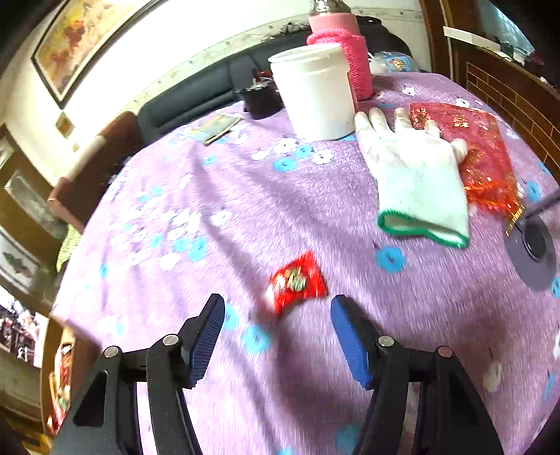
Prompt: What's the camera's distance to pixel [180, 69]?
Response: 1046 mm

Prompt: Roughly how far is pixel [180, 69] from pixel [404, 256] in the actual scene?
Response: 1726 mm

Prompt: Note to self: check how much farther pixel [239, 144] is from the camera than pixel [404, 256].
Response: 156 mm

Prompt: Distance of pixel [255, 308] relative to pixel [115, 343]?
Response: 181 mm

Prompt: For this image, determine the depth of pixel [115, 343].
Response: 171 mm

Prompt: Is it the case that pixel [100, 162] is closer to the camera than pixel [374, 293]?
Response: No

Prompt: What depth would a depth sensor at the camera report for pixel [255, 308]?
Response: 144 mm

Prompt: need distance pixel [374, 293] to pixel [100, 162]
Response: 1644 mm

